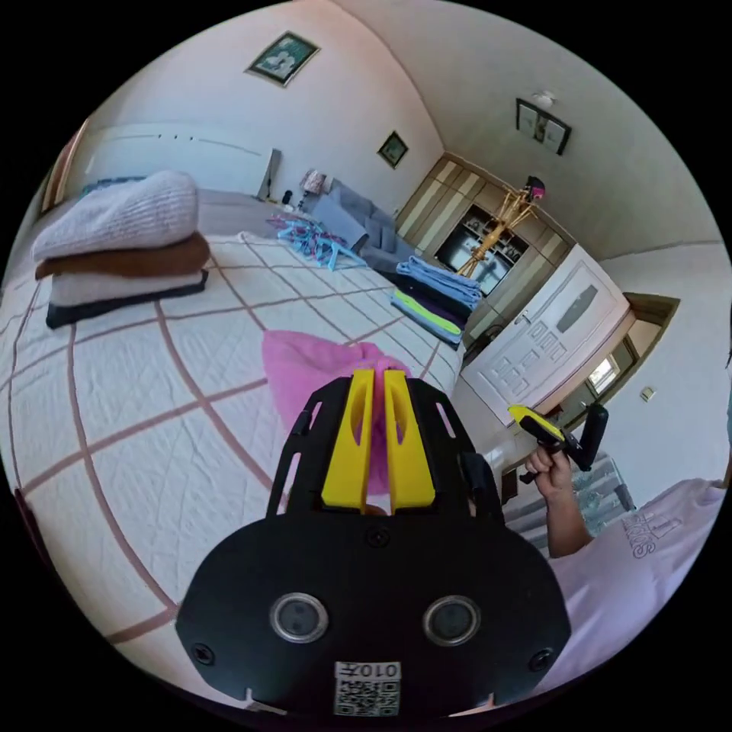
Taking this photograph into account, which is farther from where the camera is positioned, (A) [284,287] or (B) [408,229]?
(B) [408,229]

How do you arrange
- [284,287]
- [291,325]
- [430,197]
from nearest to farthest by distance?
[291,325] < [284,287] < [430,197]

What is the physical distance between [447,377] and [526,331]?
2257mm

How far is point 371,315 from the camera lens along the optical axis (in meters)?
0.851

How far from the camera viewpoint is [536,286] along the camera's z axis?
3264 mm

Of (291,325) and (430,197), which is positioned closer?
(291,325)

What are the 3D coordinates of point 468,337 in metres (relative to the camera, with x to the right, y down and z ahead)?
(2.099, -0.752, 4.170)

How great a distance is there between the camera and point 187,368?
0.289 metres

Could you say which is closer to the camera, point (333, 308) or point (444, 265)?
point (333, 308)

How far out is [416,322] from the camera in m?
1.091

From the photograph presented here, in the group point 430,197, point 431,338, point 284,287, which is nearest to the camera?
point 284,287

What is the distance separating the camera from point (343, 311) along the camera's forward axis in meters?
0.740

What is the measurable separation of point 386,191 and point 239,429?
459.7cm

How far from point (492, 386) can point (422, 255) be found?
3.193m

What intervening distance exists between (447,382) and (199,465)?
80.6 centimetres

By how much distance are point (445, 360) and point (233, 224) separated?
1294mm

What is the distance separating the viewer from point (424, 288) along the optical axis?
3.283 feet

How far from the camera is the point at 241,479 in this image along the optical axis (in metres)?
0.236

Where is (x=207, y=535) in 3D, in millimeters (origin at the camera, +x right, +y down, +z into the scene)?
(-188, 190, 162)

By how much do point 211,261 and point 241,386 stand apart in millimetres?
510

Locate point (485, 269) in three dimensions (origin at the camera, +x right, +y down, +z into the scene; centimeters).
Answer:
(245.4, -217.6, 379.3)

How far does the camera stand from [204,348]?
1.099ft

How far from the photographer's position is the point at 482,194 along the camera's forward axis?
3.117 meters
